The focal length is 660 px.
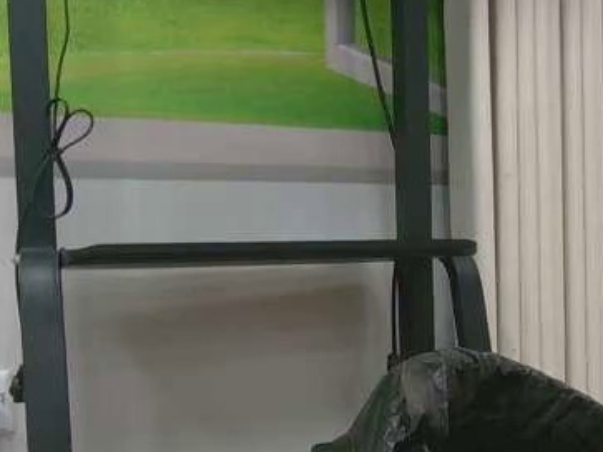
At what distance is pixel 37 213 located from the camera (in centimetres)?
78.2

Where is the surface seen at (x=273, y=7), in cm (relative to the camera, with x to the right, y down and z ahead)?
(-4.2, -33.2, 105.7)

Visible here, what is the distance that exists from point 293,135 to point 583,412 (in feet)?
2.656

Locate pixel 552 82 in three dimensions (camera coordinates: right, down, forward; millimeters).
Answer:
(397, -225, 1051)

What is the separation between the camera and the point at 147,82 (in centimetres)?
98.3

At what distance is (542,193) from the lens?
1028 millimetres

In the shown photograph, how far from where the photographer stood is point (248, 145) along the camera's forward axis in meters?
1.027

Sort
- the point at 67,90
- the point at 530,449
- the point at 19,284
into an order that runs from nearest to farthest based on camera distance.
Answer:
the point at 530,449
the point at 19,284
the point at 67,90

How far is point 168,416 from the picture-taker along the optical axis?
955 mm

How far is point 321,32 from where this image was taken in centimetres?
108.2

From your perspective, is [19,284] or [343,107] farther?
[343,107]

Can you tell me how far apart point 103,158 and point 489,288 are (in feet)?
1.963

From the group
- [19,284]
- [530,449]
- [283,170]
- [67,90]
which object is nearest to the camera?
[530,449]

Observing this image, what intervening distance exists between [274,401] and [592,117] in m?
0.688

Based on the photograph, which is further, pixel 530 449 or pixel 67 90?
pixel 67 90

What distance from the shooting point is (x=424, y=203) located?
38.81 inches

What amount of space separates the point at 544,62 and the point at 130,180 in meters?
0.659

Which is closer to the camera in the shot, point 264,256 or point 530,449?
point 530,449

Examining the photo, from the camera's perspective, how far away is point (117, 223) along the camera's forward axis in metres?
0.954

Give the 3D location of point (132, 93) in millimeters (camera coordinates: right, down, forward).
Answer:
(-240, -184, 974)

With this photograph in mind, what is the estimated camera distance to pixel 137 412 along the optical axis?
940 millimetres

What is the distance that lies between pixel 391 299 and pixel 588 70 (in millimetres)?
491

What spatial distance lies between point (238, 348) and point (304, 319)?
115mm
